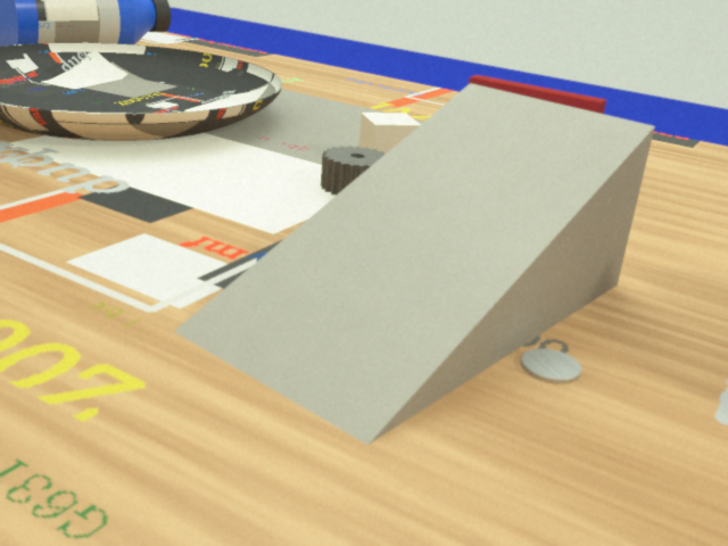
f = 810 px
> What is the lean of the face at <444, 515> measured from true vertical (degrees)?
90
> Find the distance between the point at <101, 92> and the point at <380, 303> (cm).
36.2
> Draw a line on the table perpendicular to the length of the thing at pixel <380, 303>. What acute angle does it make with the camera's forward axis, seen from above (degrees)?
50
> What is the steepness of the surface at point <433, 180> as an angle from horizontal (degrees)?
23
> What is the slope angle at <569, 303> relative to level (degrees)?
90
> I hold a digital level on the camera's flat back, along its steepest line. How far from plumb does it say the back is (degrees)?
24
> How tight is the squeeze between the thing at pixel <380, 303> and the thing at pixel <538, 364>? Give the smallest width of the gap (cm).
0.4
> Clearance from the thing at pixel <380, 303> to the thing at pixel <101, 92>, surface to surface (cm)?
15.2
